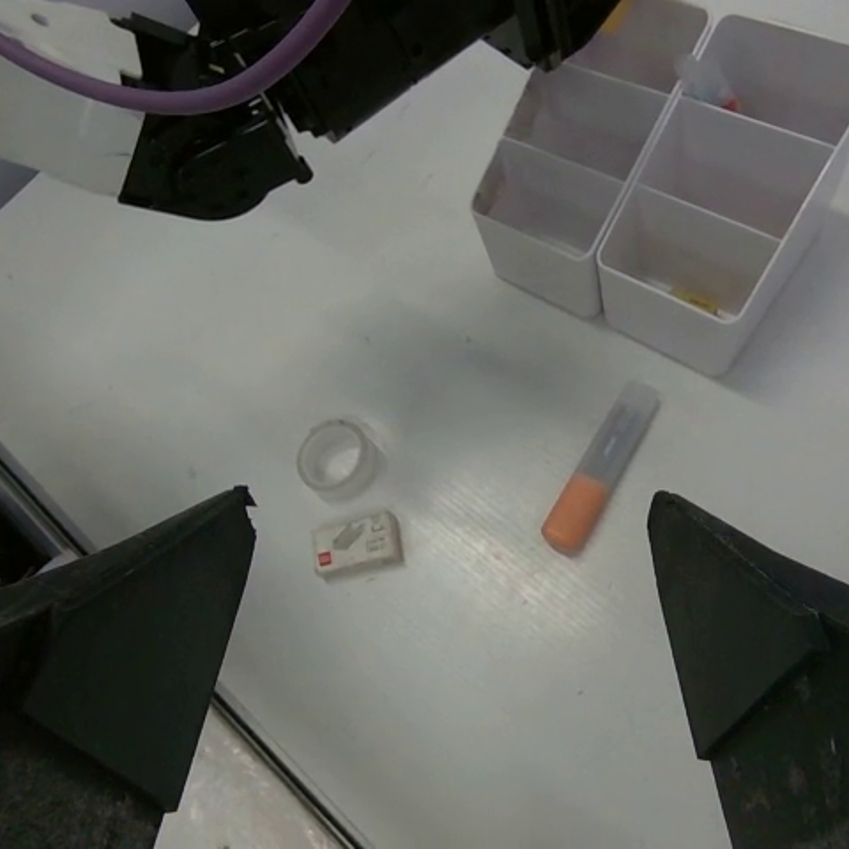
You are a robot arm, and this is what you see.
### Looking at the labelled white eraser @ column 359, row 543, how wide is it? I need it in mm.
30 millimeters

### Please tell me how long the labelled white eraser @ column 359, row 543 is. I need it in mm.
54 millimeters

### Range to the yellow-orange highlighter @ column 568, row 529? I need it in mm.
409 millimeters

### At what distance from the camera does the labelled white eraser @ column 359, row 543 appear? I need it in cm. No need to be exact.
44 centimeters

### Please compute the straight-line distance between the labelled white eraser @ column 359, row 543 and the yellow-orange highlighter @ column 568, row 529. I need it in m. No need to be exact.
0.13 meters

